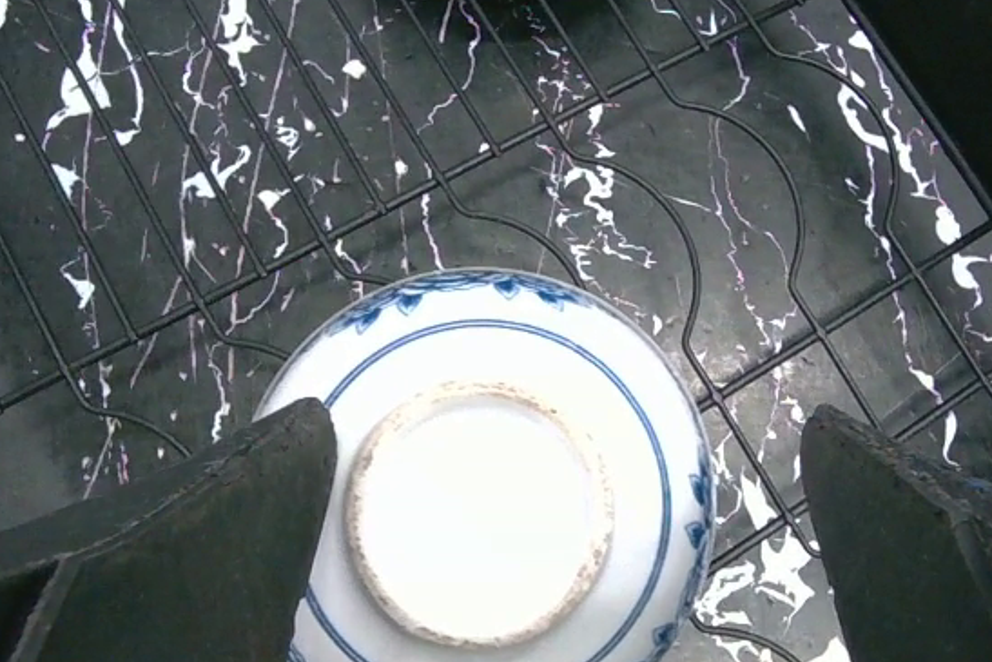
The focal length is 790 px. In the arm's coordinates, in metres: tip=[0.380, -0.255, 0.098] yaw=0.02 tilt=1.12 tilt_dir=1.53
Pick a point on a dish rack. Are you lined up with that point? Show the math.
Dish rack: at (142, 162)
Where the gripper would land if lowered vertically: (566, 421)
Gap right in the picture ≈ -0.118 m
Gap up in the picture ≈ 0.084 m
Picture right, in the arm's axes = (cos(yaw), sin(yaw)) = (cos(0.02), sin(0.02)) = (1.000, 0.020)
Picture up, in the arm's axes = (-sin(yaw), cos(yaw)) = (-0.020, 1.000)
Move = gap right × picture right + gap up × picture up = -0.118 × (1.000, 0.020) + 0.084 × (-0.020, 1.000) = (-0.120, 0.082) m
Goal = tip + move = (0.380, -0.255) + (-0.120, 0.082) = (0.260, -0.173) m
Distance to move = √((-0.120)² + 0.082²) = 0.145 m
Lined up (within 0.02 m)? 0.145 ≥ 0.02, so no
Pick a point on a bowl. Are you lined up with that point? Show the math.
Bowl: at (515, 548)
Where the gripper would land if lowered vertically: (566, 421)
Gap right in the picture ≈ -0.010 m
Gap up in the picture ≈ -0.023 m
Picture right, in the arm's axes = (cos(yaw), sin(yaw)) = (cos(0.02), sin(0.02)) = (1.000, 0.020)
Picture up, in the arm's axes = (-sin(yaw), cos(yaw)) = (-0.020, 1.000)
Move = gap right × picture right + gap up × picture up = -0.010 × (1.000, 0.020) + (-0.023) × (-0.020, 1.000) = (-0.010, -0.023) m
Goal = tip + move = (0.380, -0.255) + (-0.010, -0.023) = (0.370, -0.278) m
Distance to move = √((-0.010)² + (-0.023)²) = 0.025 m
Lined up (within 0.02 m)? 0.025 ≥ 0.02, so no
